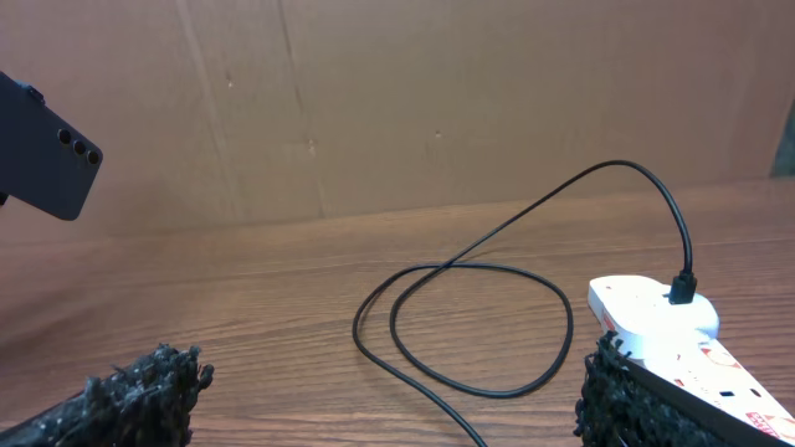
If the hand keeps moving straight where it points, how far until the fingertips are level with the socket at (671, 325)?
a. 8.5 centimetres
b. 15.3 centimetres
b.
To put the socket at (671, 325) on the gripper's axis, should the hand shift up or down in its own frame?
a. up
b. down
b.
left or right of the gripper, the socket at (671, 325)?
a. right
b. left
a.
